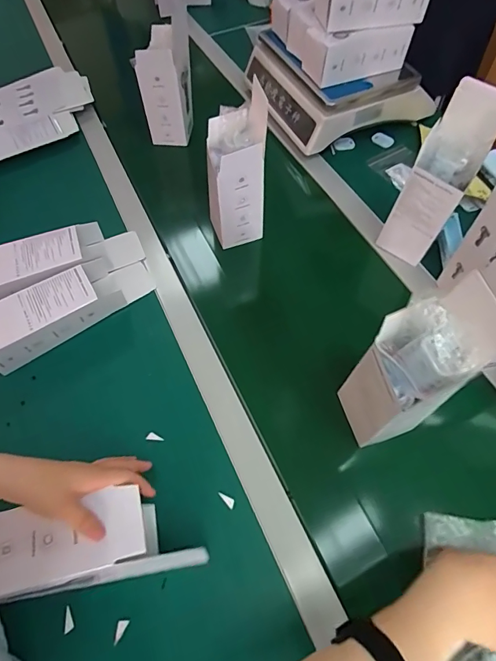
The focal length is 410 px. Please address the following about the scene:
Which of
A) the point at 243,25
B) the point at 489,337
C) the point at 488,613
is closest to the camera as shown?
the point at 489,337

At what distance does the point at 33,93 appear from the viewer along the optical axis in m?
0.784

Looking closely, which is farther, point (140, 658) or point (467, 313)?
point (140, 658)

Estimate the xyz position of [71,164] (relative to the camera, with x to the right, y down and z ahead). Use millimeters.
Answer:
(-340, -321, 744)

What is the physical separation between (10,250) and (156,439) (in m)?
0.341

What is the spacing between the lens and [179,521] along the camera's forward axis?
1.611 feet

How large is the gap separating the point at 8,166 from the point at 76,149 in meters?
0.136

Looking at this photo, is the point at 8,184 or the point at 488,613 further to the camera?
the point at 8,184

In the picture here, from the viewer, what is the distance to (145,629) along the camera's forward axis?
0.451m

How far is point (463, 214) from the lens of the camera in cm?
67.6

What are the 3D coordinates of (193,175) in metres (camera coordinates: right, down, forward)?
(-0.117, -0.332, 0.839)

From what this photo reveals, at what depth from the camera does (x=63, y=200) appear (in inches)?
29.69

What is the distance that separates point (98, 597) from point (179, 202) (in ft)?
2.343

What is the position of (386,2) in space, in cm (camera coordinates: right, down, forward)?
(21.6, -51.0, 60.0)

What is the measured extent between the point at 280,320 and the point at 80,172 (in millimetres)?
493

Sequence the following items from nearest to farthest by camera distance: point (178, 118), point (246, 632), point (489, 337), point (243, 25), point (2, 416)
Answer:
point (489, 337) → point (246, 632) → point (2, 416) → point (178, 118) → point (243, 25)

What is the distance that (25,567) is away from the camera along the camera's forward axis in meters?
0.406

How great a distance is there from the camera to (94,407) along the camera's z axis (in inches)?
21.44

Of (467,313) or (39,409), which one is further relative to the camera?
(39,409)

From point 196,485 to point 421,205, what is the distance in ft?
1.511

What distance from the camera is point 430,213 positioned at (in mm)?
558

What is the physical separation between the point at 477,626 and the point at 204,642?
25.0 centimetres

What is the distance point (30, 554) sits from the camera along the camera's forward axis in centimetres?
41.0
